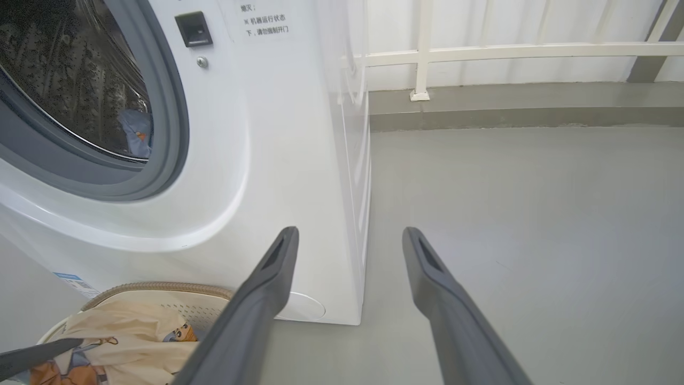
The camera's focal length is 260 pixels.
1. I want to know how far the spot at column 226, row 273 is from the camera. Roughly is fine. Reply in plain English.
About 14 inches.
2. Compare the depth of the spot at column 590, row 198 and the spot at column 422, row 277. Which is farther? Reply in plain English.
Looks like the spot at column 590, row 198.
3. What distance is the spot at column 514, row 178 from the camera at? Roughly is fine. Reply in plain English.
Around 28 inches.
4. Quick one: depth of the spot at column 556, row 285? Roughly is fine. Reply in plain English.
Around 18 inches.
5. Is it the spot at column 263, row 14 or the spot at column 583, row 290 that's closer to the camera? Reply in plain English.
I'd say the spot at column 263, row 14.
